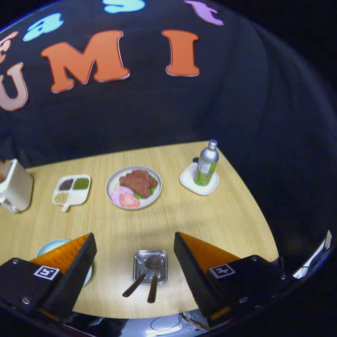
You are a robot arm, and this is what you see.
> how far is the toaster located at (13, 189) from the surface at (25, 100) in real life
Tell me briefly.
Roughly 49.2 cm in a straight line.
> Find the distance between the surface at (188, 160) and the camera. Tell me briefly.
Around 68.5 cm.
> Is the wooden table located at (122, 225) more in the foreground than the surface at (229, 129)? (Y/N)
Y
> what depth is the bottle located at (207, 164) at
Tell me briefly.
Roughly 47.2 cm from the viewpoint.
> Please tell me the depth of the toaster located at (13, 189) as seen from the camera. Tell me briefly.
33.9 cm or so.
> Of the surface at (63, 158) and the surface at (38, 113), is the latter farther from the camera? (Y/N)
N
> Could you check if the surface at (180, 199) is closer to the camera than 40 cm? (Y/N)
N
